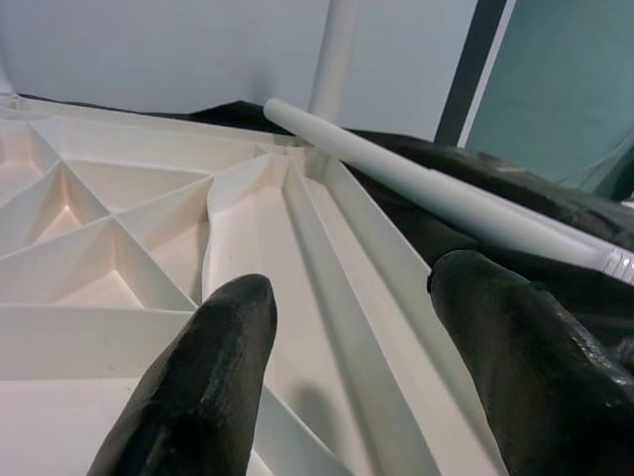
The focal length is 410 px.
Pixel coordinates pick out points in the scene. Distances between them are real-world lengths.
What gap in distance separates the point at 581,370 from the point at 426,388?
0.10 meters

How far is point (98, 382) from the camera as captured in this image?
0.449 feet

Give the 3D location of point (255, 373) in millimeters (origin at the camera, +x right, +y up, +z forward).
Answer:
(-13, -26, 79)

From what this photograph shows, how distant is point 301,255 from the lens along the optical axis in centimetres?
23.8

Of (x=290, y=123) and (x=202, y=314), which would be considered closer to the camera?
(x=202, y=314)

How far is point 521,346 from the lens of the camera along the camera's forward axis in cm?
6.7

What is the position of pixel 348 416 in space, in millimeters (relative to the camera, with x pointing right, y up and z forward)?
(9, -62, 140)

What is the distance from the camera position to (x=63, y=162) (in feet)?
0.73

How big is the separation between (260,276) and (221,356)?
0.126 feet

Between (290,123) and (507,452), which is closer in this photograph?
(507,452)

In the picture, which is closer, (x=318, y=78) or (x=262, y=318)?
(x=262, y=318)

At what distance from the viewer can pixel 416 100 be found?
2.715 ft

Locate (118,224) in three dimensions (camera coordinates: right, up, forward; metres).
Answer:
(-0.090, 0.006, 0.177)

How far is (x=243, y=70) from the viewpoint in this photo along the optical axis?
0.63 metres

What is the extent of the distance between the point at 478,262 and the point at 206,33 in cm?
60.8

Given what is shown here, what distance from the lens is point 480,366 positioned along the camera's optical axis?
0.254ft

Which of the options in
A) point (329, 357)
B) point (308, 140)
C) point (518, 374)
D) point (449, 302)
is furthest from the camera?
point (308, 140)

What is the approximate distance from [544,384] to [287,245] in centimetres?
19.6

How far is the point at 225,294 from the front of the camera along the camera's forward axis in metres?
0.08

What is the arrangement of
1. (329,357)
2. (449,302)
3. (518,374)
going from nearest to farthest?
1. (518,374)
2. (449,302)
3. (329,357)

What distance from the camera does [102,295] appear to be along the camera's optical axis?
0.558ft

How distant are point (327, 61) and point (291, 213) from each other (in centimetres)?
19.5

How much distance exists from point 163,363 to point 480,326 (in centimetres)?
5.8
